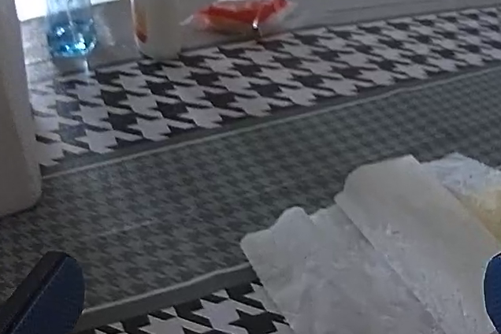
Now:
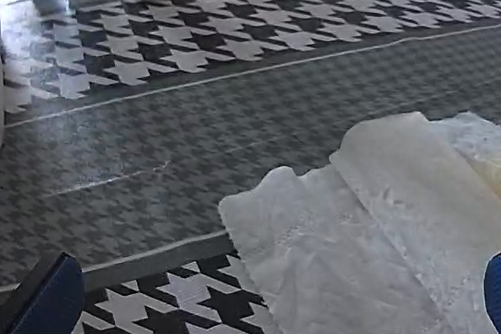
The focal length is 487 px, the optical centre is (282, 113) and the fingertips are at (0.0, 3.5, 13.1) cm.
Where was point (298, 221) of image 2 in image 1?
[311, 253]
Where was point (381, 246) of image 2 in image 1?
[382, 270]
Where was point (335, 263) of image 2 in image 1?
[344, 285]
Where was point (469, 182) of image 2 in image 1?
[455, 213]
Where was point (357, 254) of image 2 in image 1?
[362, 277]
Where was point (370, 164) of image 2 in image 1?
[370, 202]
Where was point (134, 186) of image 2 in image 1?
[165, 228]
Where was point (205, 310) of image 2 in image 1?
[235, 329]
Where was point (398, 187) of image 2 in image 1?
[395, 220]
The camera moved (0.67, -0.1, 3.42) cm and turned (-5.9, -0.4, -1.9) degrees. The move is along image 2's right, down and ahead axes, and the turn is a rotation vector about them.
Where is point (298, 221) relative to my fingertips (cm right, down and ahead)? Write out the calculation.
In image 1: (311, 253)
Lens distortion: too large to triangulate
Depth by eye ≈ 18.8 cm
Right of the camera = (x - centre x) × depth / focal length = (298 - 282) × 18.8 / 487 = 0.6 cm
Down from the camera = (y - centre y) × depth / focal length = (221 - 113) × 18.8 / 487 = 4.2 cm
From the fingertips = (right, down, depth) - fingertips = (0.6, 4.2, 18.8) - (0.0, 3.5, 13.1) = (0.6, 0.7, 5.7) cm
If I closed now, would that point be between the fingertips? no
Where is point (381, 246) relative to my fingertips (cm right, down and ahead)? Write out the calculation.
In image 1: (382, 270)
Lens distortion: too large to triangulate
Depth by eye ≈ 18.4 cm
Right of the camera ≈ 3.9 cm
Down from the camera ≈ 5.3 cm
From the fingertips = (right, down, depth) - fingertips = (3.9, 5.3, 18.4) - (0.0, 3.5, 13.1) = (3.9, 1.8, 5.3) cm
If I closed now, would that point be between the fingertips? no
